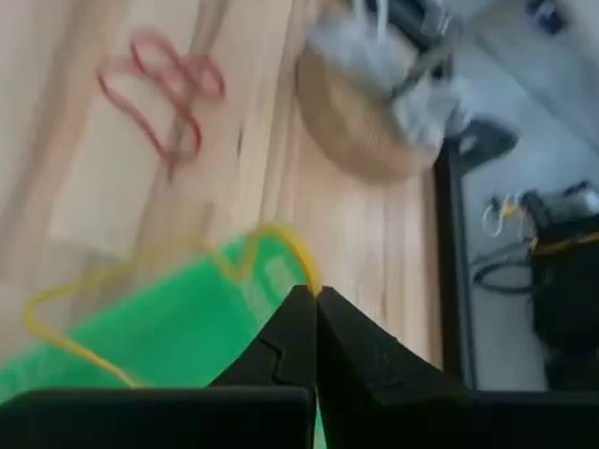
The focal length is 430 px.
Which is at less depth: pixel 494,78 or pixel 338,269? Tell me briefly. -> I'd say pixel 338,269.
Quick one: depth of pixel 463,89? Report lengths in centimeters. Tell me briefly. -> Looks like 32.3 cm.
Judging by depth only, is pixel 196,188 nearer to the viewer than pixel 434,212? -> Yes.
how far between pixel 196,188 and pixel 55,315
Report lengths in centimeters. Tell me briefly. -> Around 10.3 cm.
